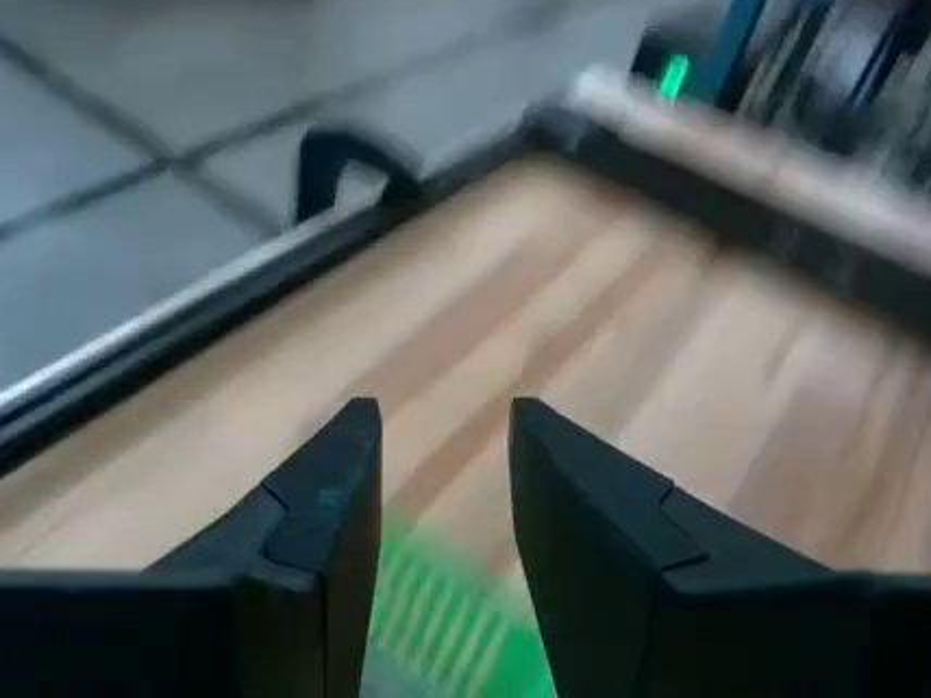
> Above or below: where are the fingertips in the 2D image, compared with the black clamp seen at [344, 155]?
below
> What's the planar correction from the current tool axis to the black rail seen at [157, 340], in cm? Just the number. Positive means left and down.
(12, 8)
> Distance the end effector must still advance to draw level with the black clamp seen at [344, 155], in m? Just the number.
0.37
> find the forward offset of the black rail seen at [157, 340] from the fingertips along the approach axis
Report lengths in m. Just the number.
0.22
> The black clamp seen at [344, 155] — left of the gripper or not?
yes
